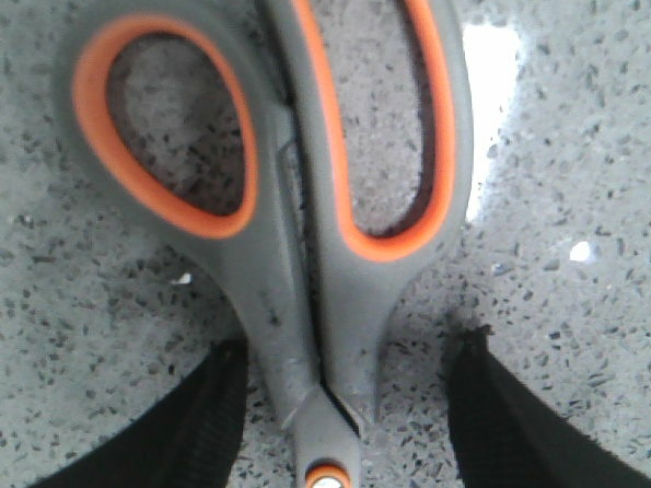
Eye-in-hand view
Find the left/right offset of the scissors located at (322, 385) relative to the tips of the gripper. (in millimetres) left: 6 millimetres
